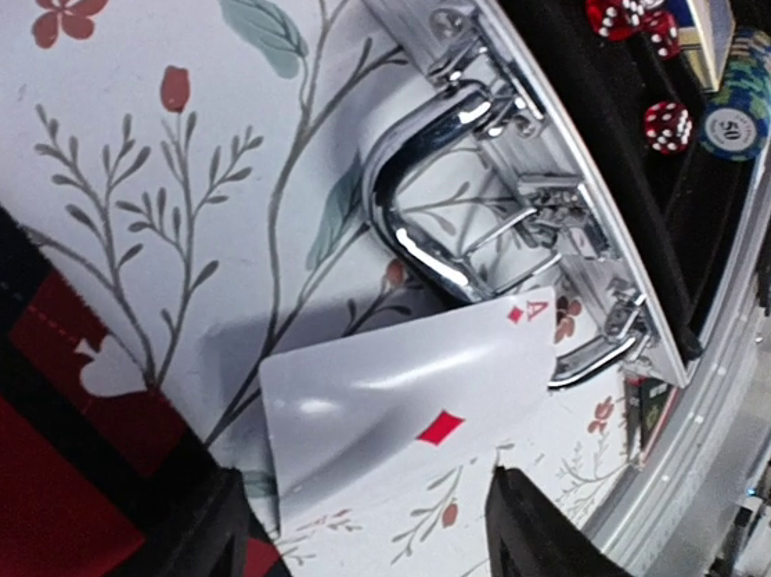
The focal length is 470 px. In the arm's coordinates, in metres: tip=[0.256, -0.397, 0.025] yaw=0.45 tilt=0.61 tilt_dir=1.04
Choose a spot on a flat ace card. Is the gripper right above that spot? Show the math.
Flat ace card: at (397, 404)
Going straight down, the gripper lands at: (340, 465)
Error right in the picture ≈ 0.014 m
Error up in the picture ≈ 0.015 m
Picture right, in the arm's axes = (cos(yaw), sin(yaw)) = (cos(0.45), sin(0.45)) = (0.900, 0.435)
Picture up, in the arm's axes = (-sin(yaw), cos(yaw)) = (-0.435, 0.900)
Move = error right * picture right + error up * picture up = 0.014 * (0.900, 0.435) + 0.015 * (-0.435, 0.900) = (0.006, 0.020) m
Target = tip + move = (0.256, -0.397) + (0.006, 0.020) = (0.262, -0.377) m
Distance to move = sqrt(0.006^2 + 0.020^2) = 0.021 m
Lined up (within 0.02 m)? 0.021 >= 0.02, so no
